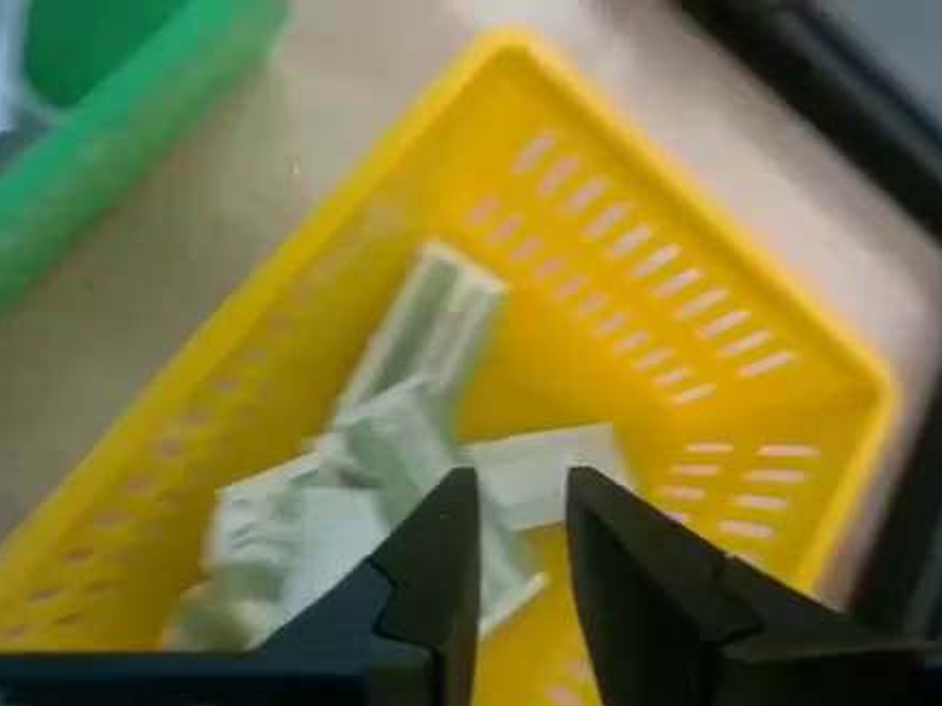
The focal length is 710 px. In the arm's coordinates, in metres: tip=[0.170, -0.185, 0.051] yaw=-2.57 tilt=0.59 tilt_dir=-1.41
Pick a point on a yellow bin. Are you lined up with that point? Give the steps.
Yellow bin: at (659, 336)
Spot straight below the gripper: (444, 511)
Offset right in the image ≈ 0.048 m
Offset up in the image ≈ 0.042 m
Image right, in the arm's axes = (cos(yaw), sin(yaw)) = (cos(-2.57), sin(-2.57)) = (-0.841, -0.541)
Image up, in the arm's axes = (-sin(yaw), cos(yaw)) = (0.541, -0.841)
Move = offset right * image right + offset up * image up = 0.048 * (-0.841, -0.541) + 0.042 * (0.541, -0.841) = (-0.018, -0.061) m
Target = tip + move = (0.170, -0.185) + (-0.018, -0.061) = (0.152, -0.246) m
Distance to move = sqrt((-0.018)^2 + (-0.061)^2) = 0.064 m
Lined up (within 0.02 m)? 0.064 >= 0.02, so no
